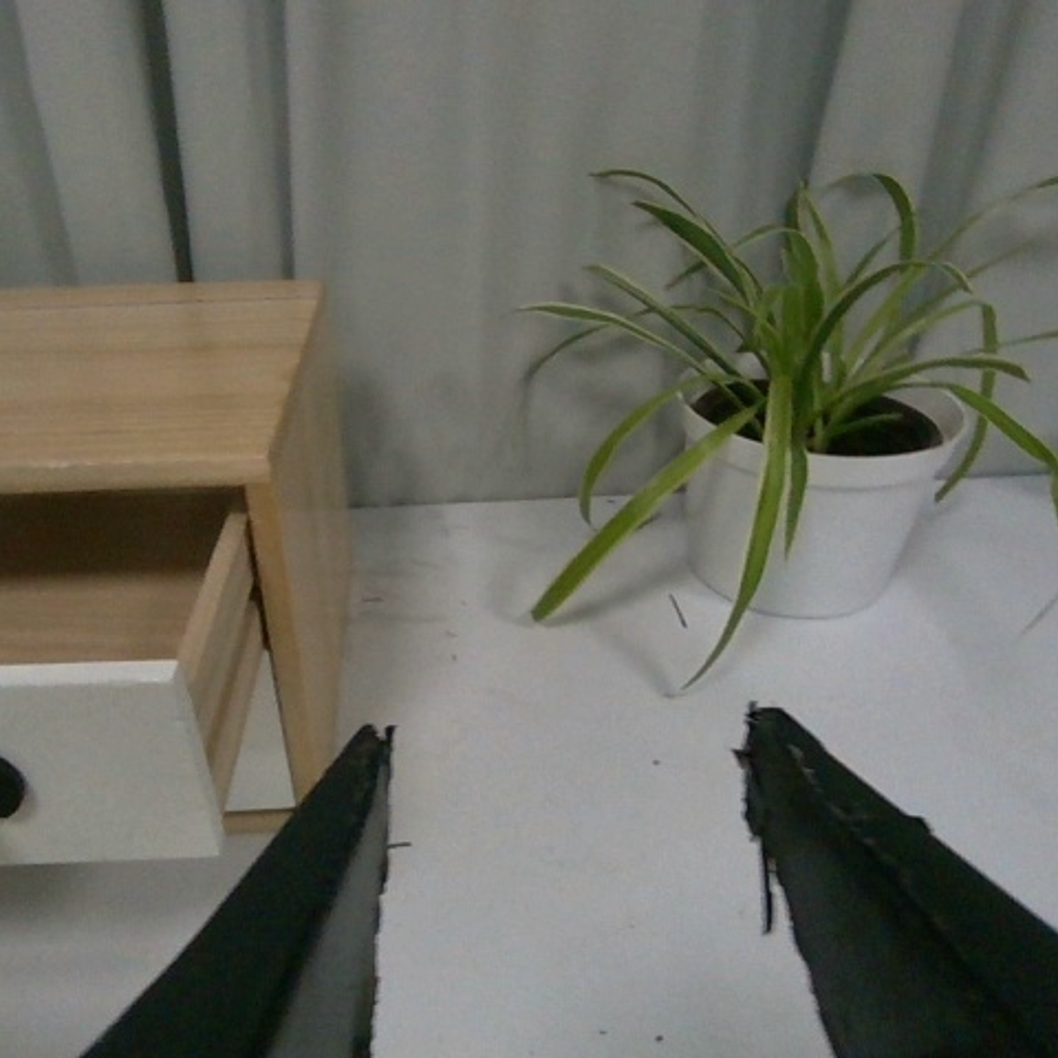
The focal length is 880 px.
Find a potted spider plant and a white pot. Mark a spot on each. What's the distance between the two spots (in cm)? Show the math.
Potted spider plant: at (823, 428), depth ≈ 56.8 cm
White pot: at (862, 508), depth ≈ 52.8 cm
Offset across the image ≈ 5.4 cm
Depth offset = 56.8 − 52.8 = 4.0 cm
Total distance = √(offset across the image² + depth offset²) = √(5.4² + 4.0²) = 6.7 cm
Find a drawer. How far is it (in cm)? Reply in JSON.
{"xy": [73, 638], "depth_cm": 36.7}
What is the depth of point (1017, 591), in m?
0.611
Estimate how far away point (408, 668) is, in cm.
55.5
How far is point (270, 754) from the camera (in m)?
0.413
